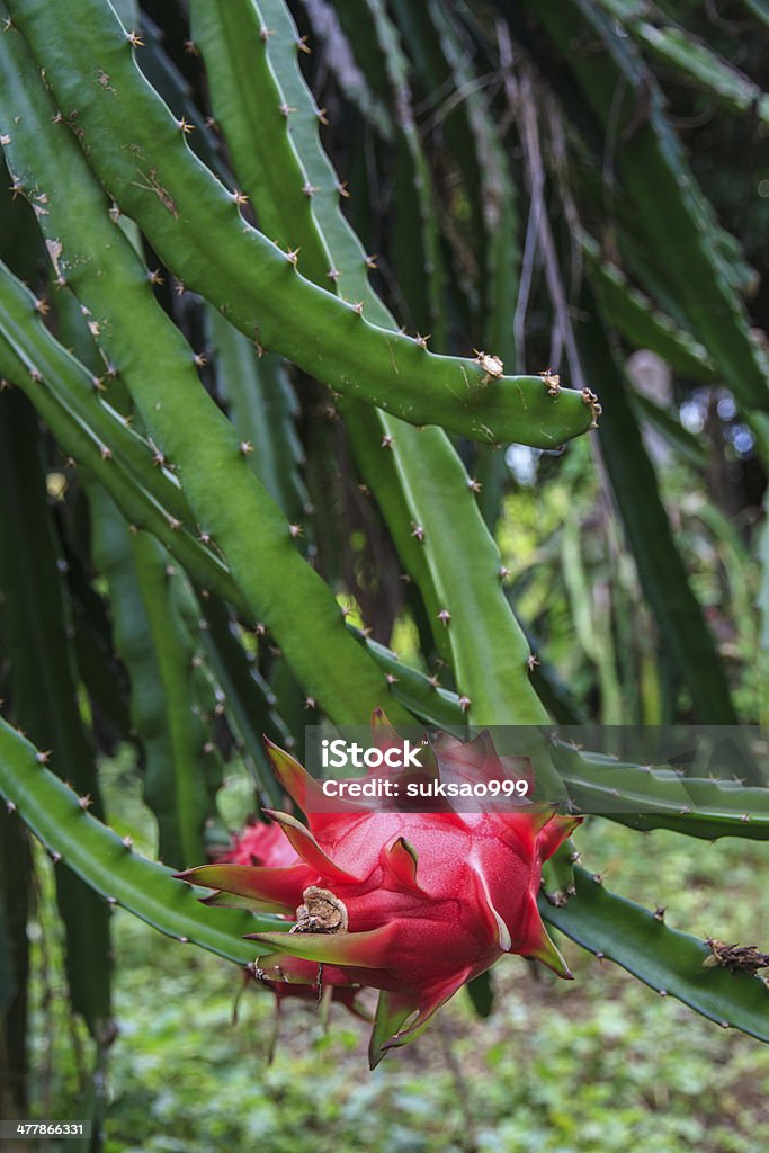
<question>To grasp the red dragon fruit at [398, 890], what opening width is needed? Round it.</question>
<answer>11 cm or so.</answer>
